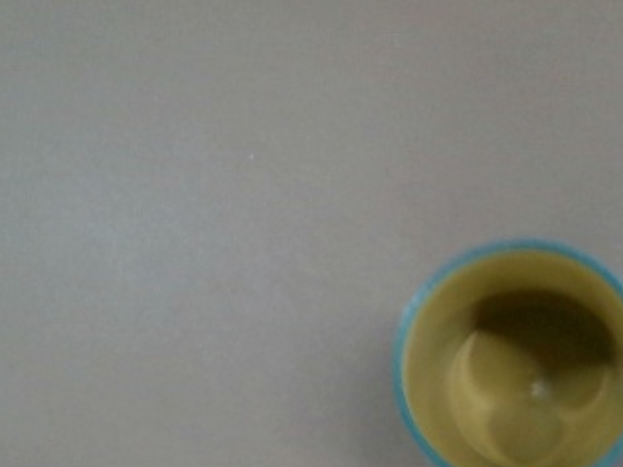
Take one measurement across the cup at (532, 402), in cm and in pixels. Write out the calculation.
Physical size ≈ 7.9 cm
Endpoints: (402, 324), (617, 454)
Size in the image = √((617 - 402)² + (454 - 324)²) = 251 px
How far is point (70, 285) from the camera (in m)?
0.404
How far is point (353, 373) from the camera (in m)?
0.359
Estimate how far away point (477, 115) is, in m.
0.366
